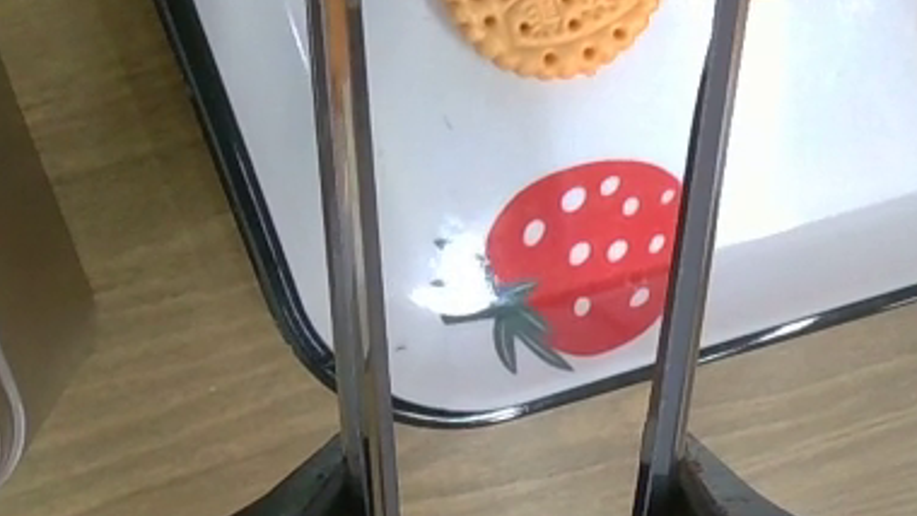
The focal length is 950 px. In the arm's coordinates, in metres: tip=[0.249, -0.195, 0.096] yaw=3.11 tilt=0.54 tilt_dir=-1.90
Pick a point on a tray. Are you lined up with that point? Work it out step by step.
Tray: pixel (882, 191)
Going straight down, the gripper lands at: (455, 282)
Gap right in the picture: about 0.109 m
Gap up in the picture: about 0.016 m
Picture right, in the arm's axes = (cos(yaw), sin(yaw)) = (cos(3.11), sin(3.11)) = (-1.000, 0.032)
Picture up, in the arm's axes = (-sin(yaw), cos(yaw)) = (-0.032, -1.000)
Move = gap right * picture right + gap up * picture up = 0.109 * (-1.000, 0.032) + 0.016 * (-0.032, -1.000) = (-0.110, -0.013) m
New position = tip + move = (0.249, -0.195) + (-0.110, -0.013) = (0.139, -0.208) m
Length of the move = sqrt((-0.110)^2 + (-0.013)^2) = 0.111 m
Lined up (within 0.02 m)? 0.111 >= 0.02, so no
